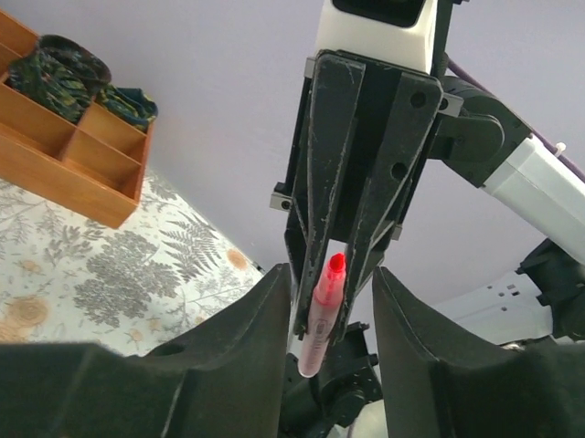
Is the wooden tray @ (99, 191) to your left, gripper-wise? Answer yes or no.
yes
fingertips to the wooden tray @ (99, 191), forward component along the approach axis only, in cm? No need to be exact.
Around 23 centimetres forward.
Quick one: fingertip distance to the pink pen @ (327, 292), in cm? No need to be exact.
The pink pen @ (327, 292) is 2 centimetres away.
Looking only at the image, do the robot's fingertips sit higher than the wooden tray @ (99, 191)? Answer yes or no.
No.
